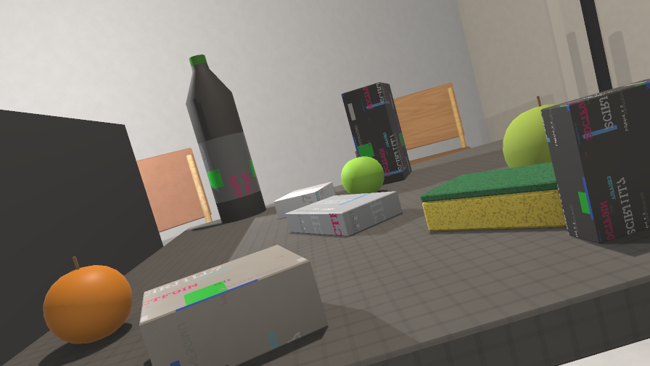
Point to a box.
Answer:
(344,213)

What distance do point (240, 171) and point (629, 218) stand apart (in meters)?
0.64

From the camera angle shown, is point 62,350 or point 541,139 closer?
point 62,350

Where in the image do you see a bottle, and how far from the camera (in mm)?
(223, 145), 797 mm

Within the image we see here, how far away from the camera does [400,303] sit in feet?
0.82

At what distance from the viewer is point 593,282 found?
21.4 cm

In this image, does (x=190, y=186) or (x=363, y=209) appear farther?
(x=190, y=186)

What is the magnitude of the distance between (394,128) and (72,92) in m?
2.41

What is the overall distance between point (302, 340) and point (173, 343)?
66mm

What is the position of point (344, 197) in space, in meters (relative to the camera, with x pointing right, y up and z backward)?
(0.024, -0.018, -0.552)

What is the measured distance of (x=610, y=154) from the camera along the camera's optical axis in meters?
0.25

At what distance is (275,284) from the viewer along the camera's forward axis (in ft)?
0.78

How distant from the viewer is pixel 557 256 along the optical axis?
0.26 m

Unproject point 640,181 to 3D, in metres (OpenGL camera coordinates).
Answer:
(0.183, 0.001, -0.257)

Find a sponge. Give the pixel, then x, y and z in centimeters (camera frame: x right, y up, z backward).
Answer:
[496, 200], at (12.8, -1.3, -33.0)

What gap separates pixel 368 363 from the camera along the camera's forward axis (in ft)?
0.66

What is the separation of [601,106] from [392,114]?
0.53m

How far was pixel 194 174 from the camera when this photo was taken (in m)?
1.93

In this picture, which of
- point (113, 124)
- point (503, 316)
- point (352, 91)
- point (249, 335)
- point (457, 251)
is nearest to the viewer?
point (503, 316)

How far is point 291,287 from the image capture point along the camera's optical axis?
0.24 m
